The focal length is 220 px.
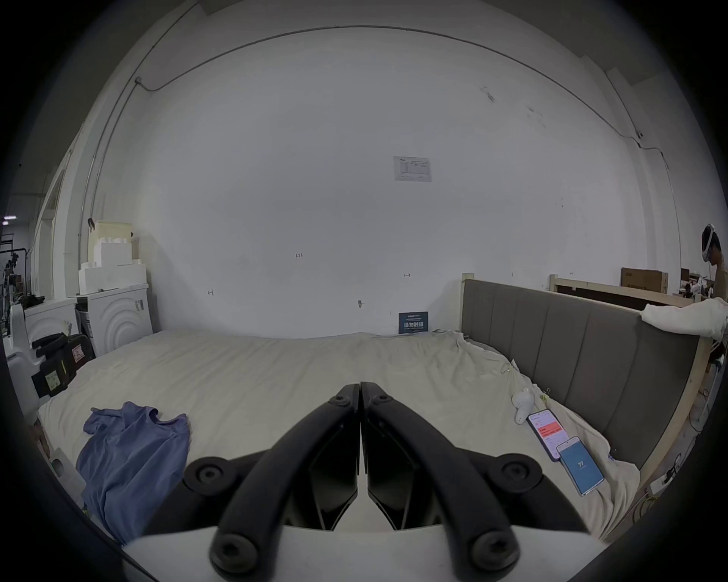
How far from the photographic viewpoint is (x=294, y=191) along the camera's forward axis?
1.122m

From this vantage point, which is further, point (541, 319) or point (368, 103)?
point (368, 103)

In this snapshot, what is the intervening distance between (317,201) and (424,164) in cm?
67.9

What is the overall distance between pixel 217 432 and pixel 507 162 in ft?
6.530

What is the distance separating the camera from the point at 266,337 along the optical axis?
3.992 ft

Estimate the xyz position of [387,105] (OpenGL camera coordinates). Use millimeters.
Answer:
(151, 1213, -1059)

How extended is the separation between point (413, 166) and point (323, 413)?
1.349 m

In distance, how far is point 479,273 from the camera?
120.7 centimetres

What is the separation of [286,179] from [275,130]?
39.8 cm

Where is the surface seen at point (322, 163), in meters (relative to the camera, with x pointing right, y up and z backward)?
(-0.249, 0.751, -1.106)

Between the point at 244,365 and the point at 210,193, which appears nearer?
the point at 244,365

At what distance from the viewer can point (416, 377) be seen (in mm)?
684

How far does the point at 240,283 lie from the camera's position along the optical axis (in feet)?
3.866

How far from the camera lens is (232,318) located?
119.9cm

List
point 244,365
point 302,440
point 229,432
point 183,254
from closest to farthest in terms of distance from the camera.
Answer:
point 302,440
point 229,432
point 244,365
point 183,254

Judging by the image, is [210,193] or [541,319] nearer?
[541,319]

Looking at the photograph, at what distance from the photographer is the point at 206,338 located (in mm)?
1031

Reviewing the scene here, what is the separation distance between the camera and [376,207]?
1150mm

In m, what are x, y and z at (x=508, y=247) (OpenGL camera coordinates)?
(0.943, 0.289, -1.191)

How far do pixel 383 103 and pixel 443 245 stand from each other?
1033 mm

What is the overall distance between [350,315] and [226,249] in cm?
87.6

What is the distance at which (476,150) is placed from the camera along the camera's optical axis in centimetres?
110.2

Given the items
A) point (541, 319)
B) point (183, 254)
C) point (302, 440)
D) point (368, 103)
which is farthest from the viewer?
point (183, 254)
